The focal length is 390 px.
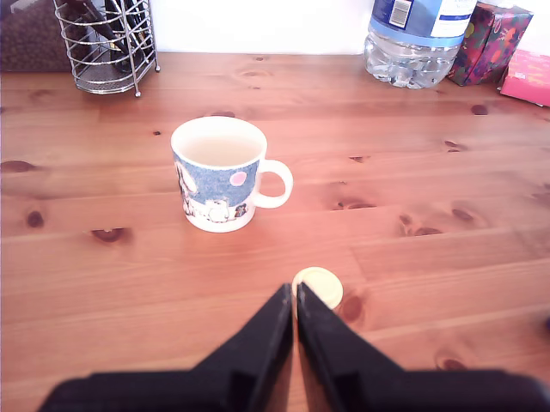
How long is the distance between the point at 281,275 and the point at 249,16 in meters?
0.507

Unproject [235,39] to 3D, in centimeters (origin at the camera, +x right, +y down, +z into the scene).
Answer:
(-7.5, -29.9, 68.5)

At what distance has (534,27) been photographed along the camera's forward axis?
0.746 m

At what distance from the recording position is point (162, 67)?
62.3cm

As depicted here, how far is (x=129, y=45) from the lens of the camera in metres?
0.496

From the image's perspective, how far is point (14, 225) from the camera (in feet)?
1.153

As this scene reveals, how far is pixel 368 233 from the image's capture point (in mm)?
391

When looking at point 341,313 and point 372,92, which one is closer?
point 341,313

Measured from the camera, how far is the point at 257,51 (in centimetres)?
70.7

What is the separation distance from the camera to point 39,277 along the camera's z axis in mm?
314

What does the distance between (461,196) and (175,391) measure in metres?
0.460

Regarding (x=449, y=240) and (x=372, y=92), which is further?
(x=372, y=92)

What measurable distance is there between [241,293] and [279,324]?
23.1 centimetres

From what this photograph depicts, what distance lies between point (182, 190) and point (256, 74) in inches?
14.14

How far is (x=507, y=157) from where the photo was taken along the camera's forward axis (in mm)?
526

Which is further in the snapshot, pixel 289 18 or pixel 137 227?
pixel 289 18

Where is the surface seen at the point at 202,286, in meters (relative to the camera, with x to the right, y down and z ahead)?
(-0.063, 0.064, 0.324)
